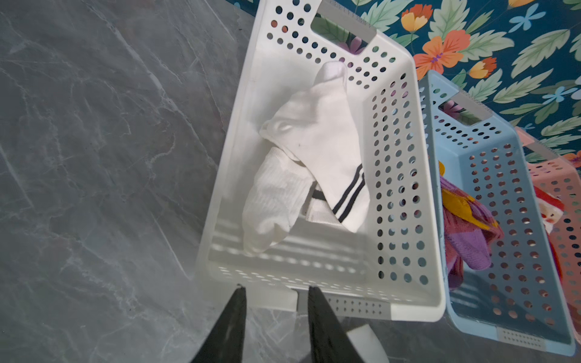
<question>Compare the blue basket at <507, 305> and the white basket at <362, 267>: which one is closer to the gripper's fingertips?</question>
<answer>The white basket.</answer>
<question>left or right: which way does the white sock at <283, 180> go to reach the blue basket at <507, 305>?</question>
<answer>Right.</answer>
